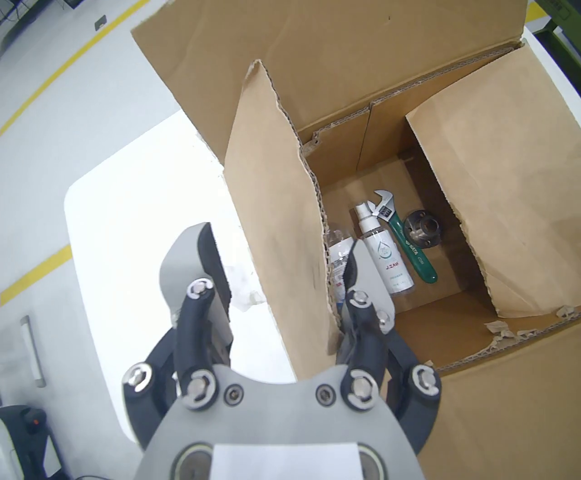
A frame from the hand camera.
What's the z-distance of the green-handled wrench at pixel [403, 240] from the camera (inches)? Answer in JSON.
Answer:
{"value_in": 12.3}
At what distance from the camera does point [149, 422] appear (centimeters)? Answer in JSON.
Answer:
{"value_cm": 6.0}
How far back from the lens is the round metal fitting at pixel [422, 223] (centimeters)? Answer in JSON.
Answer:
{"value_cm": 29.9}
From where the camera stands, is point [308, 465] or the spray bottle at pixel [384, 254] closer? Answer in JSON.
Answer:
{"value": "point [308, 465]"}
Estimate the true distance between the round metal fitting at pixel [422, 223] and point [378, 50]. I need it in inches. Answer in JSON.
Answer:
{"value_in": 8.8}
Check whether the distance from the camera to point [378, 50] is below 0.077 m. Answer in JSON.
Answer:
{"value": false}
